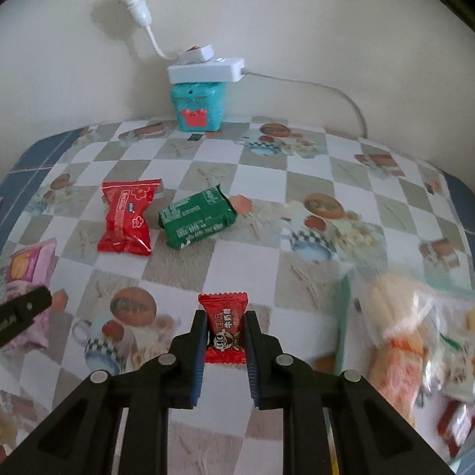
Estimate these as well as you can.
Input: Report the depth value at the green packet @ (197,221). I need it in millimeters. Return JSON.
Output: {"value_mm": 220}
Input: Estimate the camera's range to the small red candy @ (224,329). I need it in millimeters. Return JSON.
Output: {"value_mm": 116}
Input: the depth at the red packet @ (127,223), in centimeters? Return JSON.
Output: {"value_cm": 21.1}
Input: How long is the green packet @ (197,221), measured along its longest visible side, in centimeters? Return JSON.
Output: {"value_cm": 7.4}
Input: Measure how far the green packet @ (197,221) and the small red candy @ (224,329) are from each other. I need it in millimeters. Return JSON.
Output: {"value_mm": 130}
